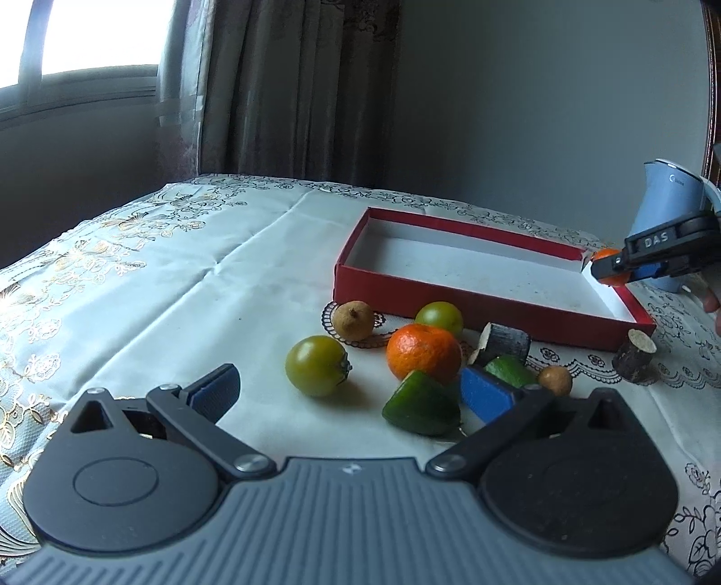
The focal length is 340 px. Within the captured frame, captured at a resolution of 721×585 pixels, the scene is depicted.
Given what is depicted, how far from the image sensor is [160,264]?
29.7 cm

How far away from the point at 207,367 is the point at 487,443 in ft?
0.565

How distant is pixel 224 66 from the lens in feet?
2.027

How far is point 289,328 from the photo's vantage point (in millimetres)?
238

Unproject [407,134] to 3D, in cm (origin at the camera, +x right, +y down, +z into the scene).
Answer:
(22.5, -61.8, 125.8)

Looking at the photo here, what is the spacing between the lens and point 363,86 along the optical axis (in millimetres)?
1102

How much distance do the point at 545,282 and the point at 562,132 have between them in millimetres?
949

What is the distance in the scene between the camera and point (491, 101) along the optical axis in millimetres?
1035

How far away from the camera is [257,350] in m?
0.212

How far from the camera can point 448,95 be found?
1.112 metres

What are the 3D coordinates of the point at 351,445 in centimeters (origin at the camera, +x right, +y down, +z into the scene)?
(0.0, 7.9, 15.5)

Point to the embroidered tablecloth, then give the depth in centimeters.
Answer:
(157, 270), 28.6 centimeters

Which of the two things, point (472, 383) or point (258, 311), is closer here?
point (472, 383)

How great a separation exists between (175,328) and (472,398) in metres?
0.199

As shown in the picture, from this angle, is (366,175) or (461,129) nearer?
(461,129)

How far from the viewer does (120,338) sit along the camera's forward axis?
0.643ft

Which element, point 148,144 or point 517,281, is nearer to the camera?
point 517,281

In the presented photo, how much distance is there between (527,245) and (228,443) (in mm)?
428
